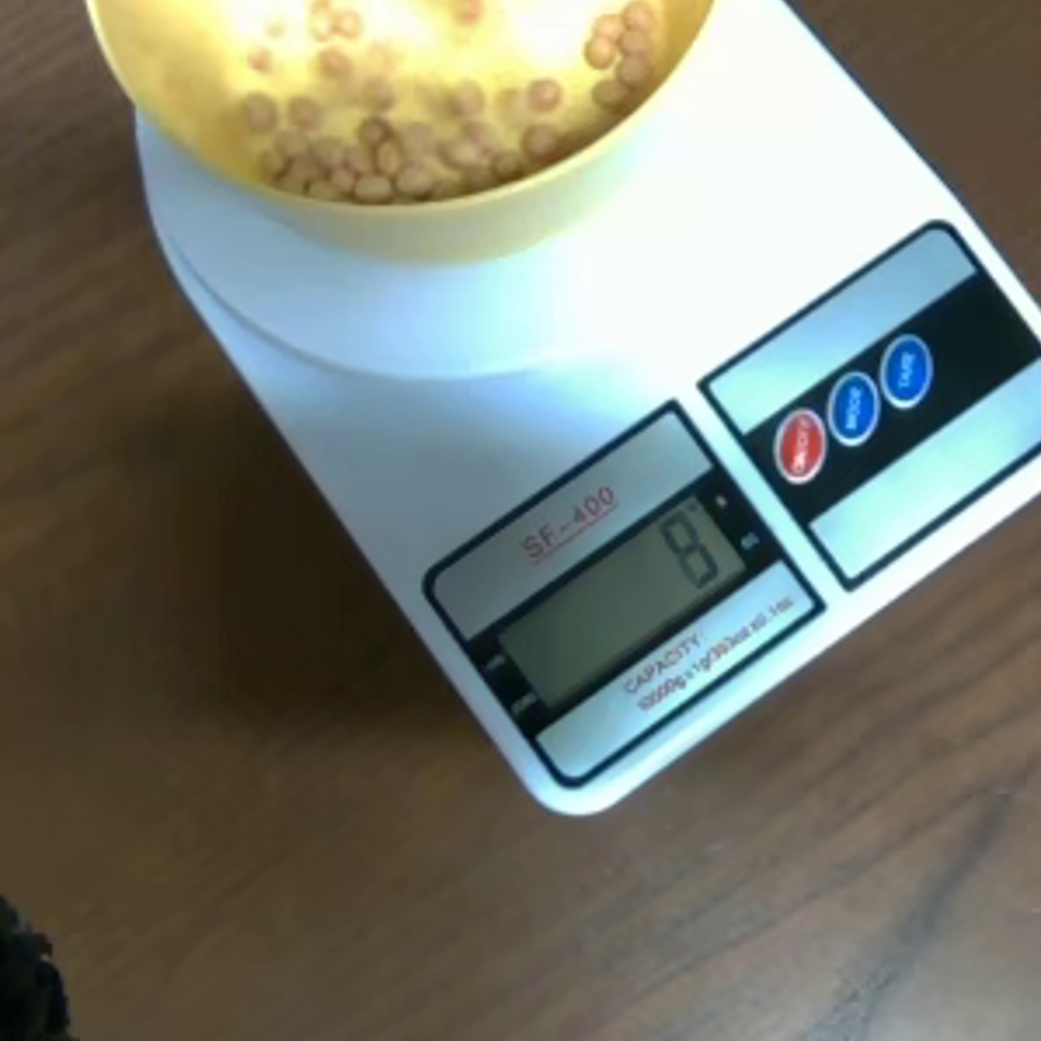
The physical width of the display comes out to 0.02m.
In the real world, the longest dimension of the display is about 0.05m.
